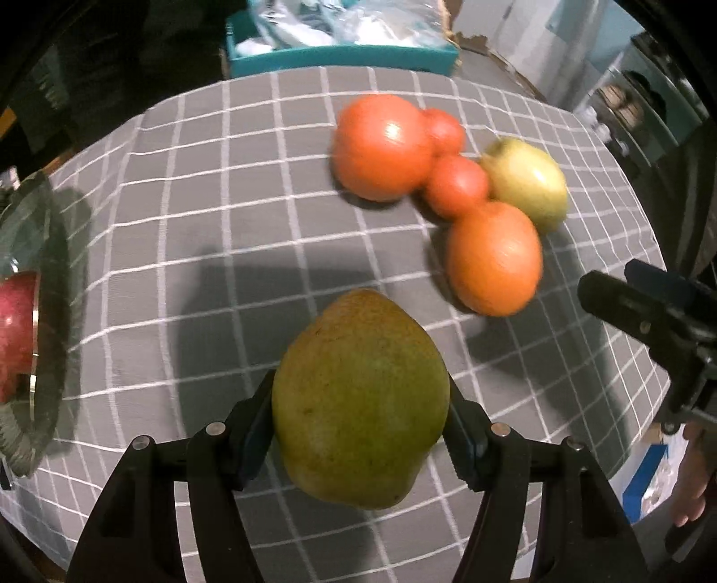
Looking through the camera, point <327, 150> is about 17.3 cm away.
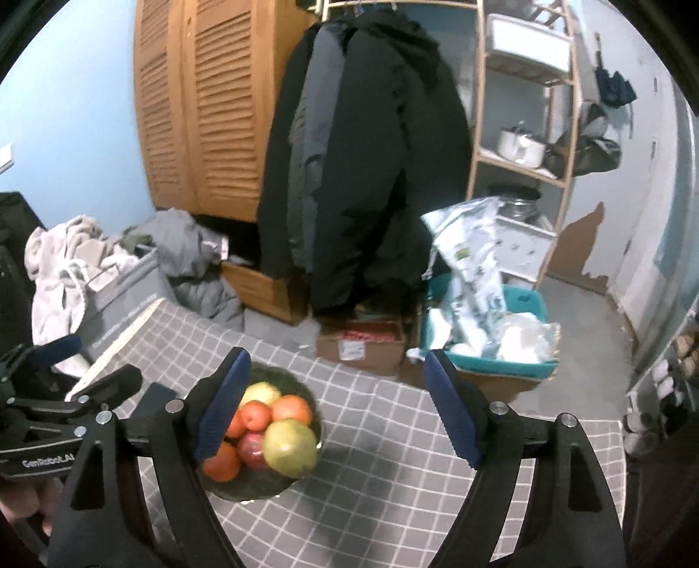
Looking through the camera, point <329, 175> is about 52.8 cm away.
